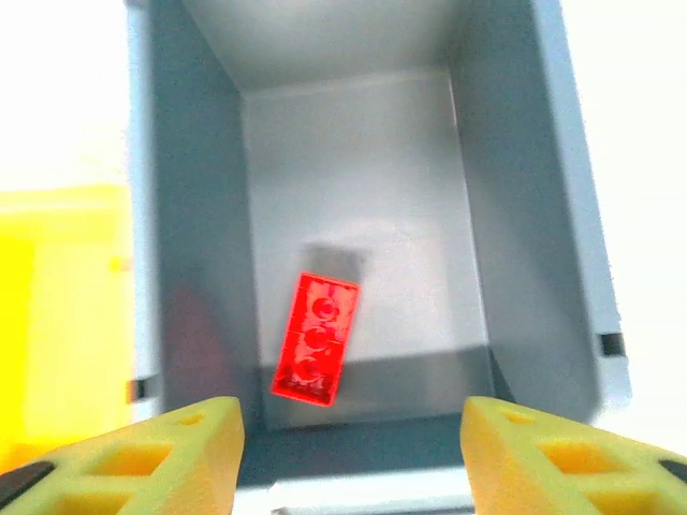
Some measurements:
[request] Along the approach axis only, how far from the fingertips to the red lego?
[reply] 11.1 centimetres
[request] Find the gripper displacement, left-right and up-down in the camera view, that aligns it with the grey bin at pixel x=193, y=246.
[reply] 6.2 centimetres to the left / 0.4 centimetres up
[request] Do I correct left or right to get aligned with the red lego?
[reply] left
[request] How far does the hand have to reach forward to get level with the grey bin?
[reply] 8.4 centimetres
